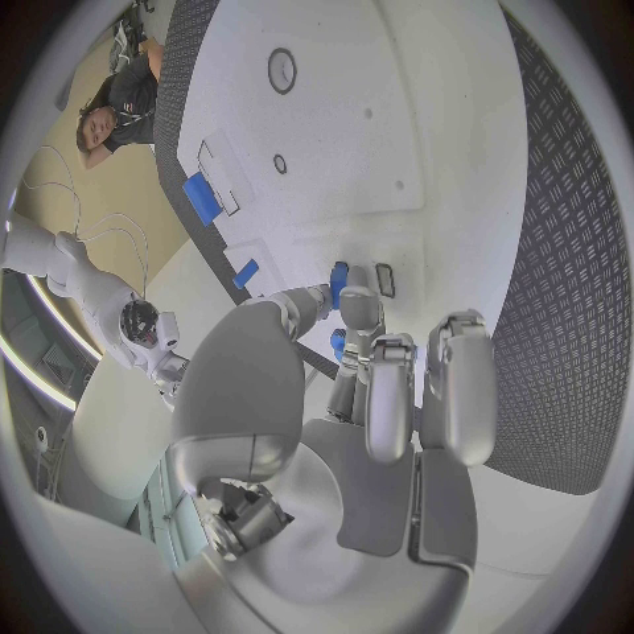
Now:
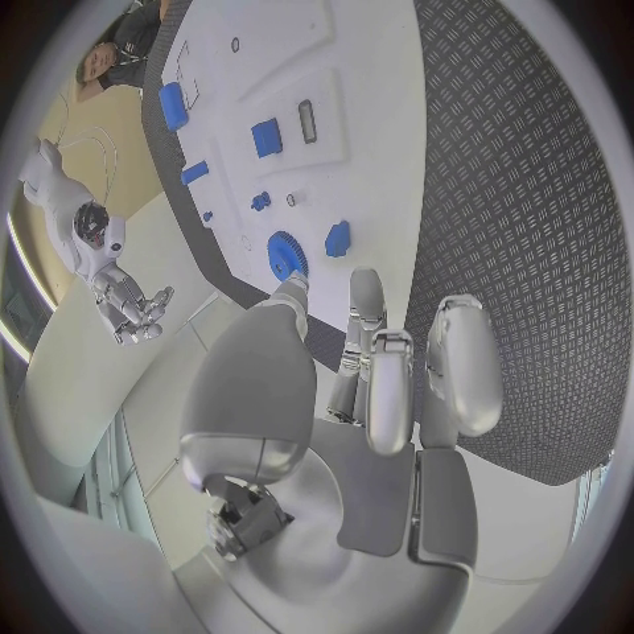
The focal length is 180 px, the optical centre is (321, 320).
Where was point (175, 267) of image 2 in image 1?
[212, 305]
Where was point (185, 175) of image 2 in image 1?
[238, 278]
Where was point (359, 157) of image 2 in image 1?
[436, 315]
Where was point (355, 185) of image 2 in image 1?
[429, 330]
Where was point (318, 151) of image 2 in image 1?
[396, 303]
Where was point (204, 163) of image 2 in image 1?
[252, 261]
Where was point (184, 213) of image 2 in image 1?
[224, 274]
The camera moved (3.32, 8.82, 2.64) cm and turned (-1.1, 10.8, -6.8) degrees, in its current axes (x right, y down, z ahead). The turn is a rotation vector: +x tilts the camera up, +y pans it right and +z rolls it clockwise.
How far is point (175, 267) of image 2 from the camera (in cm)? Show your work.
Match in image 1: (212, 305)
Lens distortion: too large to triangulate
Depth ≈ 112.8 cm
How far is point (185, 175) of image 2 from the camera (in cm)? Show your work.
Match in image 1: (238, 278)
Lens distortion: too large to triangulate
Depth ≈ 16.0 cm
